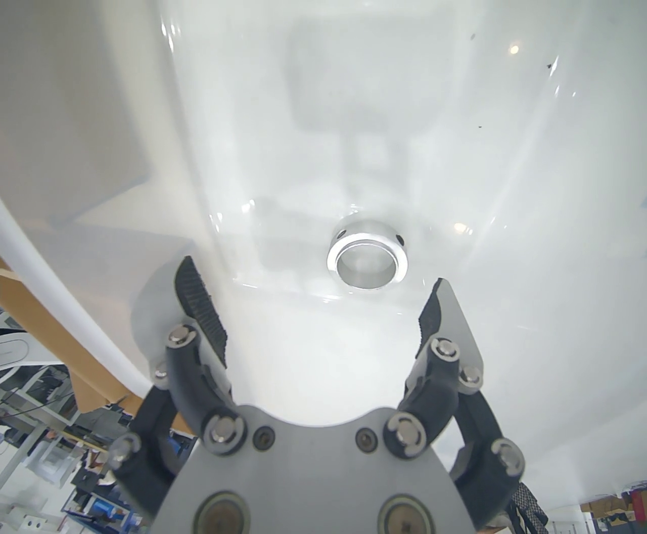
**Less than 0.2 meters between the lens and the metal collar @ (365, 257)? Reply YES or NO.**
YES

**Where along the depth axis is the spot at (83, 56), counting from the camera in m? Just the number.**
0.101

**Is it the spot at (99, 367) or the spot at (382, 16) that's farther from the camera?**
spot at (99, 367)

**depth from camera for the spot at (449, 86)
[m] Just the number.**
0.097

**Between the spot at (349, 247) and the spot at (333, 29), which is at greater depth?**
spot at (349, 247)

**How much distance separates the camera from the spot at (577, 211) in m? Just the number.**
0.115

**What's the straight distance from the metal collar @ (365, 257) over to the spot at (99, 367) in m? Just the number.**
0.415

